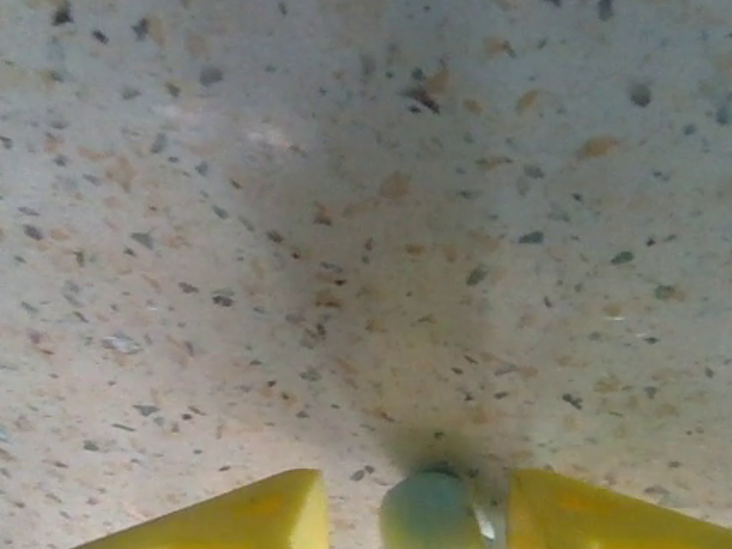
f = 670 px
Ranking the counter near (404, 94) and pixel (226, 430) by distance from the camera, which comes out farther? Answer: Pixel (226, 430).
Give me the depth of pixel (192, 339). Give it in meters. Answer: 0.095 meters.
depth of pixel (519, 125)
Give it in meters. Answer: 0.065 meters.
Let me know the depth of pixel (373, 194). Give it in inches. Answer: 2.9 inches.
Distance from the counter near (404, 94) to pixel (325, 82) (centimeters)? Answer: 0.8 centimeters.
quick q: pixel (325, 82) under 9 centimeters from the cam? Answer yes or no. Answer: Yes.
